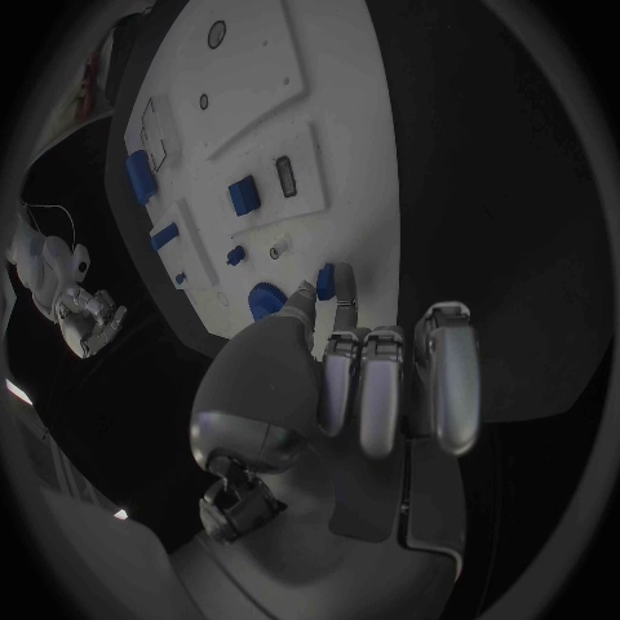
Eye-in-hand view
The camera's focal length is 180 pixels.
1. Which is closer: the point at (253, 222), the point at (244, 202)?
A: the point at (244, 202)
B: the point at (253, 222)
A
2. Relative to the camera, is the point at (457, 291) nearer than the point at (225, 261)?
A: Yes
B: No
A
3. What distance separates the point at (457, 291) from the point at (225, 261)?
A: 24.8 cm
B: 54.1 cm
A
